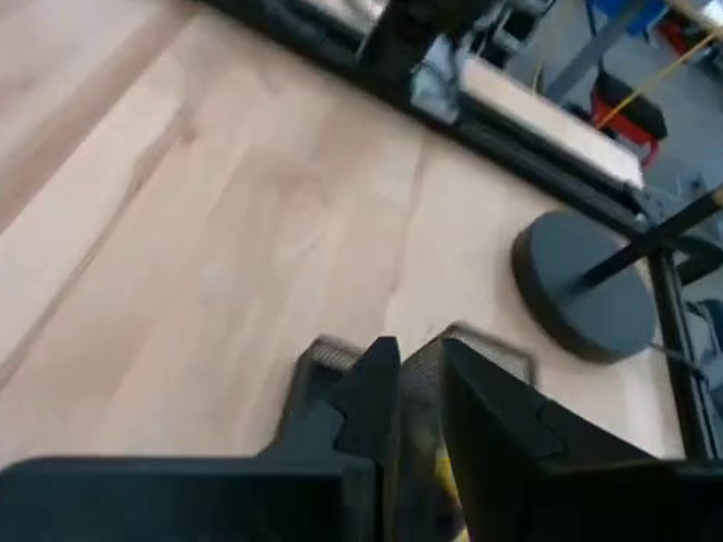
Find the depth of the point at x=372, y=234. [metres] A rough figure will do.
The depth is 0.39 meters.
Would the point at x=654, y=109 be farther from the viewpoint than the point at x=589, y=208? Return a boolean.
True
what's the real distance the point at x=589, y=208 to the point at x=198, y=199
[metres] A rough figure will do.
0.40 meters
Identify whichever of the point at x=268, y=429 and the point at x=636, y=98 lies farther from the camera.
That would be the point at x=636, y=98.
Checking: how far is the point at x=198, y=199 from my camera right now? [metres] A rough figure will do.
About 0.34 meters.
